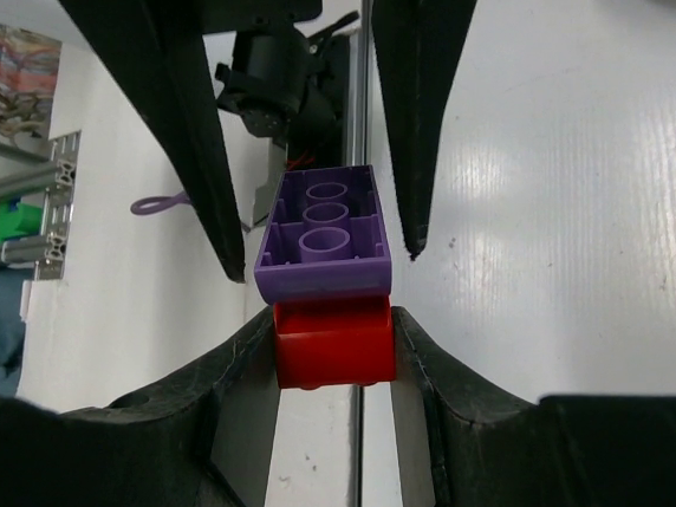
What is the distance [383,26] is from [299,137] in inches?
13.96

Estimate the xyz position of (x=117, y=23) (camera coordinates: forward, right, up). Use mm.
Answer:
(88, -41, 43)

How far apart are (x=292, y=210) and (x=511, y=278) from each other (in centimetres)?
28.4

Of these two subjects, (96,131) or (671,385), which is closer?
(671,385)

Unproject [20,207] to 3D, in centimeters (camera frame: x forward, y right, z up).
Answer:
(80.1, -53.9, 7.8)

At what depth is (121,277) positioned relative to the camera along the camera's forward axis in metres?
0.649

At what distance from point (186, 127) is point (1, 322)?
2.945ft

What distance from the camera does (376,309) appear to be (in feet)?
0.398

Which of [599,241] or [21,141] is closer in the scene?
[599,241]

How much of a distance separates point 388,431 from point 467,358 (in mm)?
98

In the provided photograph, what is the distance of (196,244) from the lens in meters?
0.585

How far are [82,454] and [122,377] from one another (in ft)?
2.099

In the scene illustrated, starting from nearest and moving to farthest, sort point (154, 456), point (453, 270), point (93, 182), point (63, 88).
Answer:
point (154, 456), point (453, 270), point (93, 182), point (63, 88)

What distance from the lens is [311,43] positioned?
52.2cm

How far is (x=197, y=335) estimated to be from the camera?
56.1 centimetres

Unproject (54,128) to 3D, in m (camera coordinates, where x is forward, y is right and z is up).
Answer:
(0.804, -0.483, 0.214)

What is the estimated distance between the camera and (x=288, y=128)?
445mm

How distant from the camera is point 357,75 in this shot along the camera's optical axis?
49.3 cm

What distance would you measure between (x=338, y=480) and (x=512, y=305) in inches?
8.78

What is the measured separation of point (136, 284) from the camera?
2.071 feet

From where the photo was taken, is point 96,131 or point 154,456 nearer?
point 154,456

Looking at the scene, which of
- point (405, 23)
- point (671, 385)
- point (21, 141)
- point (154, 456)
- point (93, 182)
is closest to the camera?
point (154, 456)

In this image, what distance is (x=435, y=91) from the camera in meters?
0.104
